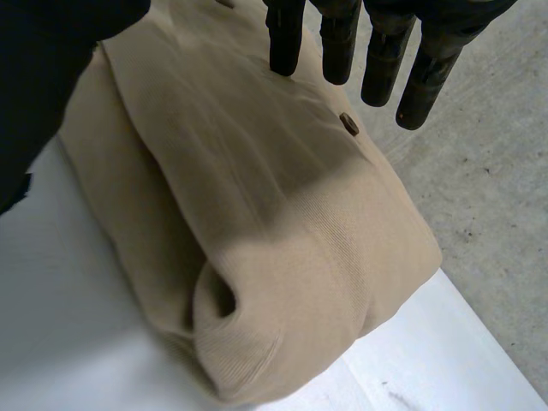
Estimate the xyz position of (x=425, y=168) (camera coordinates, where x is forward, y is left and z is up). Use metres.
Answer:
(0.644, -0.295, 0.066)

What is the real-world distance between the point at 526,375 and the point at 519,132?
41.1 centimetres

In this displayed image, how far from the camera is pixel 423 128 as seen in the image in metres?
0.645

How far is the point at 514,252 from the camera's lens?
573 mm

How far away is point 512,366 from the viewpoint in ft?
1.751

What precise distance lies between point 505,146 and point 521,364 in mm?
372

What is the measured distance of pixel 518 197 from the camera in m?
0.571

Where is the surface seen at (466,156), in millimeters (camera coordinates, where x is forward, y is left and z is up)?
(610, -355, 85)

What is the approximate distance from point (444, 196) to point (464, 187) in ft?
0.118

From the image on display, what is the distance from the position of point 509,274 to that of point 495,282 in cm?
2.6

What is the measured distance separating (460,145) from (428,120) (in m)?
0.074

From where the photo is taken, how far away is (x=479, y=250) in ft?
1.964

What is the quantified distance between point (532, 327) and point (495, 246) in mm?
143

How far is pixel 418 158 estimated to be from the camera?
0.650 m

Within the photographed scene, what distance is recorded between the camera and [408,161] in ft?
2.160

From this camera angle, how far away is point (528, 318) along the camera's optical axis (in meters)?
0.563

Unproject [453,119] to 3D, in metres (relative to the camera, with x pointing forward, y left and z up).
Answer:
(0.621, -0.338, 0.154)

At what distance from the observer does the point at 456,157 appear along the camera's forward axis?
24.30 inches
